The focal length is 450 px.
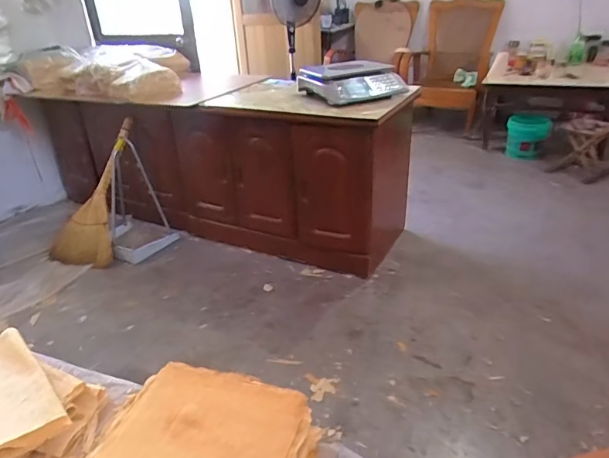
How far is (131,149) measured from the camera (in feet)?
7.103

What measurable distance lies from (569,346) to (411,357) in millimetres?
524

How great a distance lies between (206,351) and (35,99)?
1692mm

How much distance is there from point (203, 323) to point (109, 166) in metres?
1.006

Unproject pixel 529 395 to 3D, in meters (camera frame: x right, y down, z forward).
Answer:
(0.671, 0.496, 1.346)

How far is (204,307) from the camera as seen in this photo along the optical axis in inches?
70.92

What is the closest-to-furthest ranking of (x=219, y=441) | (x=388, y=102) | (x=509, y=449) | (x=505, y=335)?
(x=219, y=441)
(x=509, y=449)
(x=505, y=335)
(x=388, y=102)

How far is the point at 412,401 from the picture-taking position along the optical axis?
1.353m

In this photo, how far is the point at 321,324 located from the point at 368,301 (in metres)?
0.237

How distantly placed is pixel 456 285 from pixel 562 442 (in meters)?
0.771

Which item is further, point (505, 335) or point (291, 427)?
point (505, 335)

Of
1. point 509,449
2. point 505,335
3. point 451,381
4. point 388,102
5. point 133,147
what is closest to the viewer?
point 509,449

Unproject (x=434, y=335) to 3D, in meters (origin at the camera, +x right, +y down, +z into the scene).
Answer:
(0.462, 0.377, 1.603)

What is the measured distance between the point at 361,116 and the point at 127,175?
133.7cm

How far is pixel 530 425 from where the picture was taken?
4.140 feet

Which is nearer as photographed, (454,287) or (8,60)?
(454,287)

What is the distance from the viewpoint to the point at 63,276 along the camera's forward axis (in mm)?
2177

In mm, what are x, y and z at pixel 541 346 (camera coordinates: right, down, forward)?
(793, 394, 1513)

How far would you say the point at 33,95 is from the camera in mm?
2293

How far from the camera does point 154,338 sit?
1653 millimetres

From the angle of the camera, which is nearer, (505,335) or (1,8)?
(505,335)

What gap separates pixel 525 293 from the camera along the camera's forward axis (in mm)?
1779

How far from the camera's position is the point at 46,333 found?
5.511 feet
